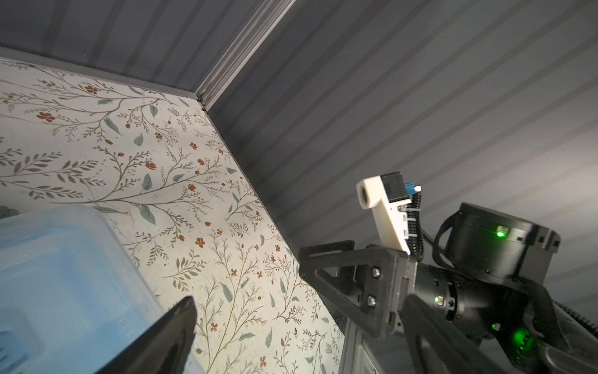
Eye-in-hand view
Input: Roughly how far is the surface at (233, 244) from the surface at (213, 27) in the actual scene? Report lengths in centimeters. Leave out the unit.
Output: 44.6
Input: The surface at (414, 179) is how far from the camera? Report lengths in centimeters. Leave out the unit.
Output: 47.2
Input: What's the camera's distance to the surface at (217, 280)? Report lengths in centimeters. Leave out the unit.
Output: 34.9
Input: The surface at (213, 27): less than 24cm from camera?
Output: No.
Input: Checking: how far is the surface at (443, 124) from my camera right now? Report lengths in centimeters. Leave out the unit.
Output: 43.3
Input: does the camera sit more than 20cm from the surface at (233, 244)
Output: Yes.
